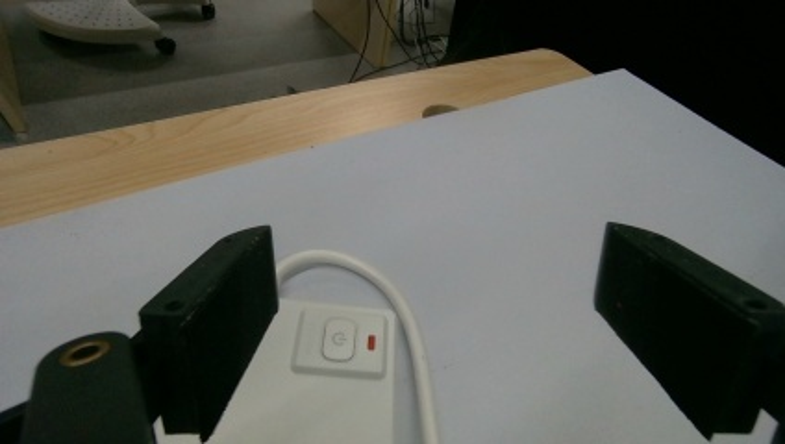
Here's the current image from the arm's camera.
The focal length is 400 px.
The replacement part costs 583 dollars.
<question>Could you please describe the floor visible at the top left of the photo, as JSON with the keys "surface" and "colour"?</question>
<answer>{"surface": "floor", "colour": "grey"}</answer>
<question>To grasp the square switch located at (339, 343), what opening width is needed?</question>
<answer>Roughly 0.038 m</answer>
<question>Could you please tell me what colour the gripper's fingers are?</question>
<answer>The gripper's fingers are black.</answer>
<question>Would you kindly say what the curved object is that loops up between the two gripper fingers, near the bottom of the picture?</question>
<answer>It is a white cable.</answer>
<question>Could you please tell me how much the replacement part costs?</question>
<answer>583 dollars</answer>
